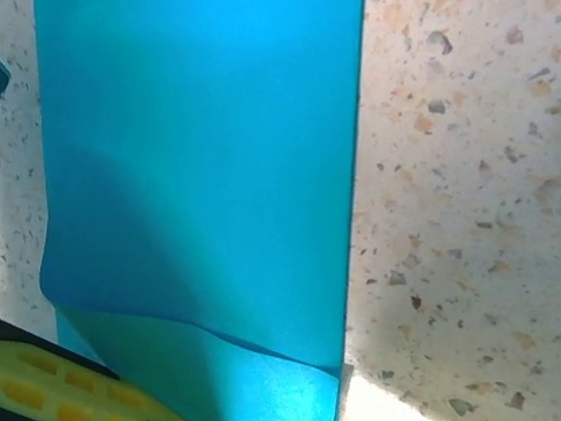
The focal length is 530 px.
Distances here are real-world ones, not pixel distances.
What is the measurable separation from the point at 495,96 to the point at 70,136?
0.108m

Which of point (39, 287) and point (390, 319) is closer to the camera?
point (390, 319)

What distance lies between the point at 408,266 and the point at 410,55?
0.038 meters

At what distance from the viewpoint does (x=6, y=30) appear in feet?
0.503

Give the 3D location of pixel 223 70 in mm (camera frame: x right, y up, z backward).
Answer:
(-12, 30, -115)

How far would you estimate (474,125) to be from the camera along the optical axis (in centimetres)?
9.1

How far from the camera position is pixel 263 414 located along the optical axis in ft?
0.396

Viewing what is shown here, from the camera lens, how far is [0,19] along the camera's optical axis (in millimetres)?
154

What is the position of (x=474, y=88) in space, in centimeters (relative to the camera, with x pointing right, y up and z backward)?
(3.2, 2.0, -9.0)

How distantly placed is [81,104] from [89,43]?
1.5 cm

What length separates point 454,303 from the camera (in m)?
0.095

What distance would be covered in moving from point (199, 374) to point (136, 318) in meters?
0.024

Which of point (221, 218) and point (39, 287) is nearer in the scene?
point (221, 218)

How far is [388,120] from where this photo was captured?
0.098 metres

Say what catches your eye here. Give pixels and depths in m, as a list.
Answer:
- lifted paper (199,133): 0.121 m

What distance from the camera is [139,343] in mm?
140

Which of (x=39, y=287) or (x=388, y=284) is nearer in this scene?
(x=388, y=284)

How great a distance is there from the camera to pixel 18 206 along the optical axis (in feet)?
0.527
